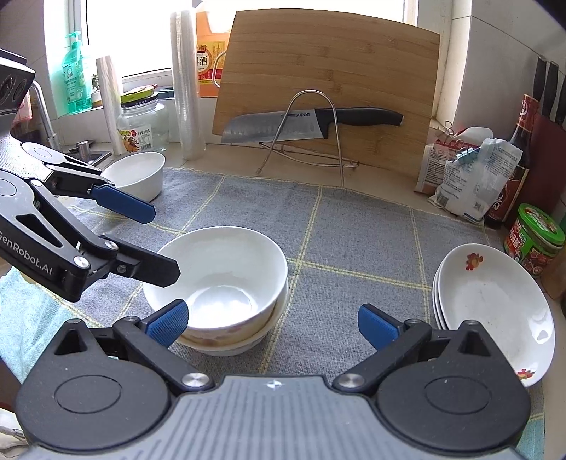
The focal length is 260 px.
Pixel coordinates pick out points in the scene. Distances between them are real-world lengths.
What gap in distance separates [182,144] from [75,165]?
1.099 feet

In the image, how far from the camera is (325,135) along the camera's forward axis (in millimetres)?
369

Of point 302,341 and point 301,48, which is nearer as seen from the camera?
point 302,341

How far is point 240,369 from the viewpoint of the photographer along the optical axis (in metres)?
0.20

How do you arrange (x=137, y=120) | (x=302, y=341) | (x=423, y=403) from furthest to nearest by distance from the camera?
(x=137, y=120) → (x=302, y=341) → (x=423, y=403)

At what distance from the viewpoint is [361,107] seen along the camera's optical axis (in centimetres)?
33.0

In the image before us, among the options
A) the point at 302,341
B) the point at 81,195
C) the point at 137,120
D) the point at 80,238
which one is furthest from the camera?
the point at 137,120

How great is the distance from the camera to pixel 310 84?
0.35 m

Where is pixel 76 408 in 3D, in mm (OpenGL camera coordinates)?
(-39, -33, -33)

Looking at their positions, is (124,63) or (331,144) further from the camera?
(124,63)

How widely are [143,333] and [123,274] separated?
0.06 m

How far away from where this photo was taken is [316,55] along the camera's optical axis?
1.096ft

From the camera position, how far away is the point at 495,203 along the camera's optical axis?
0.32 meters

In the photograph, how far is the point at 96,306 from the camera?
0.23 metres

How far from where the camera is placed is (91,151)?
551mm

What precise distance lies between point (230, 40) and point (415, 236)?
0.45 m

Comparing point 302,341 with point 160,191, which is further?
point 160,191

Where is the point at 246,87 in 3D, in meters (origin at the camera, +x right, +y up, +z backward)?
(-0.046, 0.261, -0.388)

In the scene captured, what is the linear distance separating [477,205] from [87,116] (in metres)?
0.96

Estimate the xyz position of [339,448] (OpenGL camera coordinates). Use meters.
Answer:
(0.011, -0.034, -0.033)

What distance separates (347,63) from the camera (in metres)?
0.32

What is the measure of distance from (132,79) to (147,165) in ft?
1.46

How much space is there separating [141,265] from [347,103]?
1.179ft
